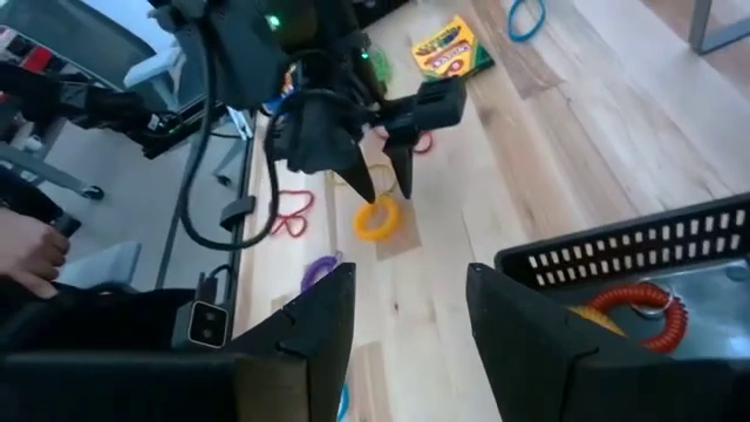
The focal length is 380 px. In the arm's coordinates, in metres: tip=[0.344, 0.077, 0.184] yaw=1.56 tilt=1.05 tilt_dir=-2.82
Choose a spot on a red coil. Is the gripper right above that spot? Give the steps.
Red coil: pixel (633, 305)
Going straight down, the gripper lands at: (537, 389)
Gap right in the image ~ 0.070 m
Gap up in the image ~ 0.042 m
Image right, in the arm's axes = (cos(yaw), sin(yaw)) = (cos(1.56), sin(1.56)) = (0.011, 1.000)
Image up, in the arm's axes = (-sin(yaw), cos(yaw)) = (-1.000, 0.011)
Move = gap right * image right + gap up * image up = 0.070 * (0.011, 1.000) + 0.042 * (-1.000, 0.011) = (-0.041, 0.070) m
New position = tip + move = (0.344, 0.077) + (-0.041, 0.070) = (0.303, 0.147) m
Distance to move = sqrt((-0.041)**2 + 0.070**2) = 0.081 m
Lined up (within 0.02 m)? 0.081 >= 0.02, so no
